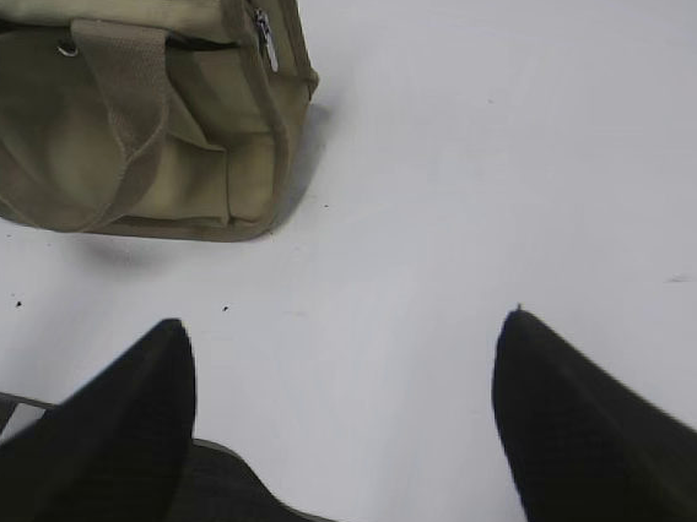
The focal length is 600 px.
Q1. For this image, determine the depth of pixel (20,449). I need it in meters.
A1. 0.078 m

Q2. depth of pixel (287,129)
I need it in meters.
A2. 0.400 m

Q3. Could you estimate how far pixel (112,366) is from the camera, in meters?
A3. 0.098 m

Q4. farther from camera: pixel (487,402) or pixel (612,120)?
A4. pixel (612,120)

